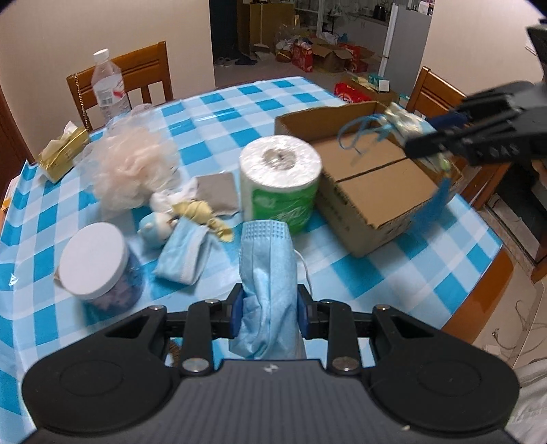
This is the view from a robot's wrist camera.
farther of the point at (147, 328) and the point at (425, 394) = The point at (147, 328).
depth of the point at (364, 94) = 164 centimeters.
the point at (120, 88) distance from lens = 40 centimeters.
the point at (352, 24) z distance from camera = 330 centimeters.
